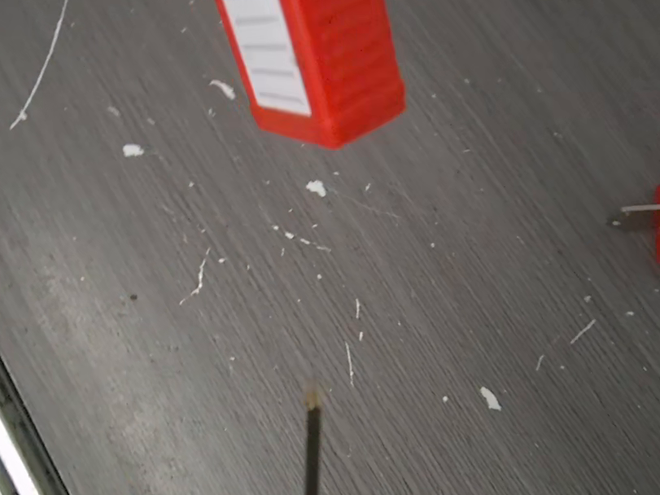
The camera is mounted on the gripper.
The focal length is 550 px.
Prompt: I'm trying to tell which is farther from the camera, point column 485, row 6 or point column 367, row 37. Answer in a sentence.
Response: Between point column 485, row 6 and point column 367, row 37, the greater distance from the camera belongs to point column 485, row 6.

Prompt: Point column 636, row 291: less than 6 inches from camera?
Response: nope

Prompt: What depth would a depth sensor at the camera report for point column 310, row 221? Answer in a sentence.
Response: Seen from the camera, point column 310, row 221 lies at a depth of 11.7 inches.

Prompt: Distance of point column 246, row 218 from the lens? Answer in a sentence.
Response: In camera coordinates, point column 246, row 218 has a depth of 11.7 inches.

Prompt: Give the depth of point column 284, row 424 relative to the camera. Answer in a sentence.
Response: Along the camera's viewing axis, point column 284, row 424 is 10.8 inches out.

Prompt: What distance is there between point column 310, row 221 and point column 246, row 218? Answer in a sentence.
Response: The distance of point column 310, row 221 from point column 246, row 218 is about 1.4 inches.

